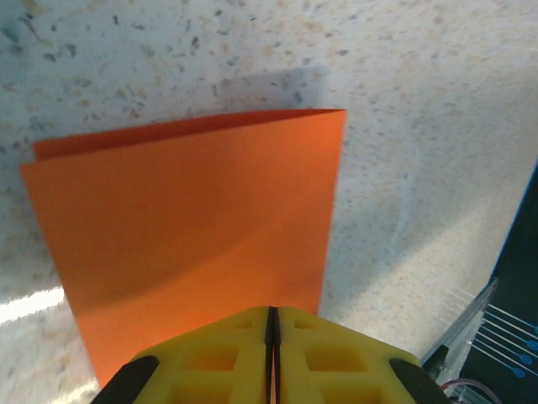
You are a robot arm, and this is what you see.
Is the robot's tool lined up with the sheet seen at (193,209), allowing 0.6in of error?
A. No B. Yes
A.

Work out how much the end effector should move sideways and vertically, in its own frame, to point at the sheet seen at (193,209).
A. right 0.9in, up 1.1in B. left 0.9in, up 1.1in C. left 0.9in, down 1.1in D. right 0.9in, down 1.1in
B.

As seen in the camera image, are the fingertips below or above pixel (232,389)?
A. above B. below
A.

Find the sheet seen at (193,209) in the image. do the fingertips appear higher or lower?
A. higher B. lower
B.

